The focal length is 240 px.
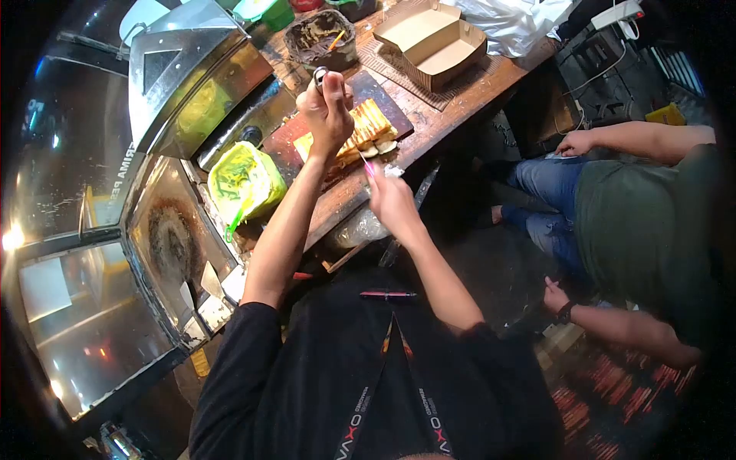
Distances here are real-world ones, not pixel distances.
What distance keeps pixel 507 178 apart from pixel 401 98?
1.075 metres

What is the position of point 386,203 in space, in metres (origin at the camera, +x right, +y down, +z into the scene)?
(0.032, -0.033, 0.375)

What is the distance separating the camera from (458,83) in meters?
0.450

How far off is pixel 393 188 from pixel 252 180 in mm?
362

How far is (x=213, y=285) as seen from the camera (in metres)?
0.587

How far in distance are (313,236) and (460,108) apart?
44.5 cm

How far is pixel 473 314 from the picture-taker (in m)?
0.335

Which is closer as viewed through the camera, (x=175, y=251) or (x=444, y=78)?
(x=444, y=78)

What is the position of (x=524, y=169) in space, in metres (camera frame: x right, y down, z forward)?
(0.649, -0.221, 0.789)

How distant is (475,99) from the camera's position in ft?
1.483

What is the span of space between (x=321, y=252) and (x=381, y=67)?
561 millimetres

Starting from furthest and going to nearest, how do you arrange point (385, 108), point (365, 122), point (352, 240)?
point (352, 240)
point (385, 108)
point (365, 122)

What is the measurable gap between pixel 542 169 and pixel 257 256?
3.026ft

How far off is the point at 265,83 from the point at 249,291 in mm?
461

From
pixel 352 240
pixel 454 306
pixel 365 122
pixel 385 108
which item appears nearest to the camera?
pixel 454 306

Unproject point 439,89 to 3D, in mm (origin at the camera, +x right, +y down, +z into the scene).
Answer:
(169, -308, 457)

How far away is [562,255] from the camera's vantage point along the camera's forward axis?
0.543m

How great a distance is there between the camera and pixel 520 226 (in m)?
1.242

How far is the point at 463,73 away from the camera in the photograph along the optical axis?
0.443 metres

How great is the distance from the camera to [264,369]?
20.9 centimetres

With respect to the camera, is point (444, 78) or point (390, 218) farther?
point (444, 78)

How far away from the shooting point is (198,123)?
17.02 inches
